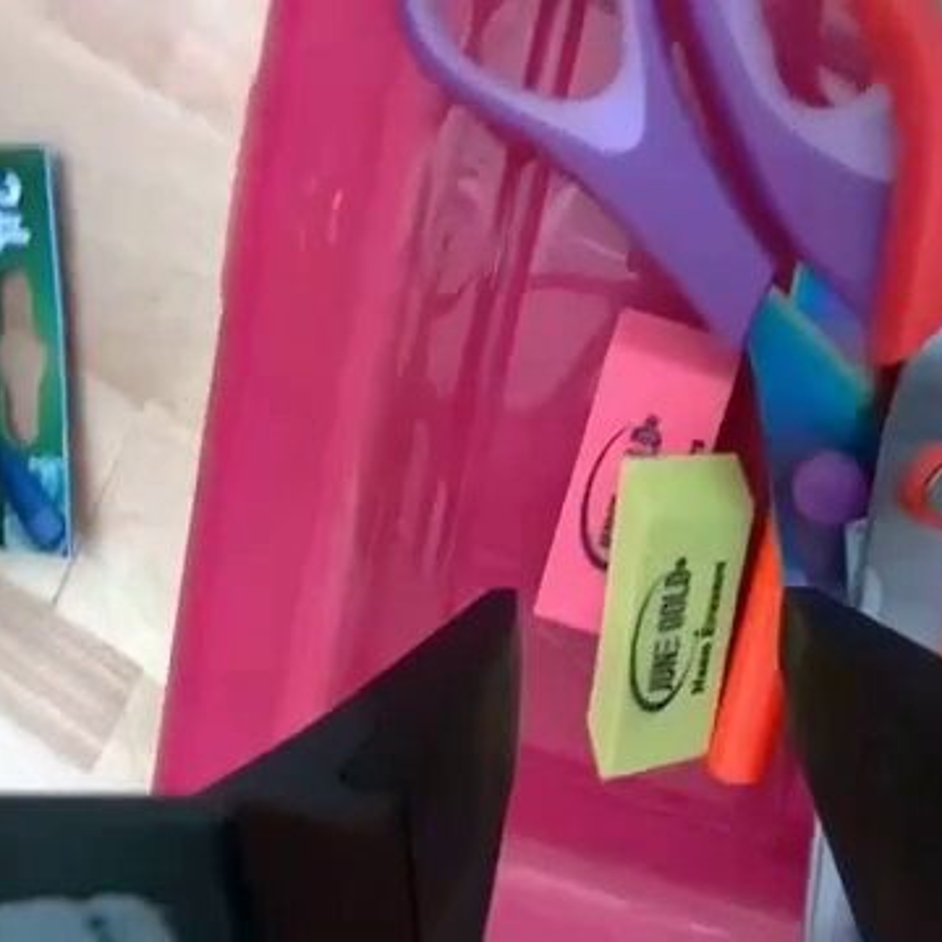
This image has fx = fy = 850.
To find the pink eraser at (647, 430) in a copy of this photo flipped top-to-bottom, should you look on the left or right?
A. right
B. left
A. right
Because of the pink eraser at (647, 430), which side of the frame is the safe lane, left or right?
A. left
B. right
A. left
